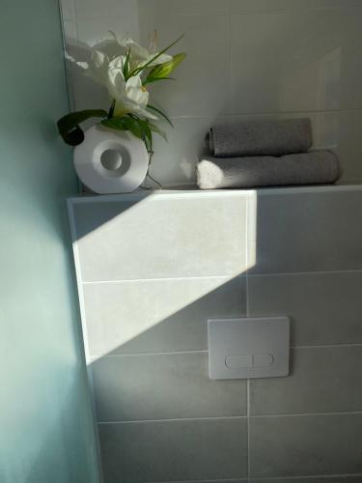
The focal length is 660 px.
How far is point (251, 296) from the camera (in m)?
2.008
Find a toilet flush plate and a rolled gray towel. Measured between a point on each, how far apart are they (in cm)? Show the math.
Toilet flush plate: pixel (248, 348), depth ≈ 204.1 cm
Rolled gray towel: pixel (268, 170), depth ≈ 193.9 cm
Offset across the image ≈ 53.7 cm
Depth offset = 204.1 - 193.9 = 10.2 cm
Total distance = √(offset across the image² + depth offset²) = √(53.7² + 10.2²) = 54.7 cm
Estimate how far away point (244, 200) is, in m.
1.937
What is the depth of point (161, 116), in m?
2.178
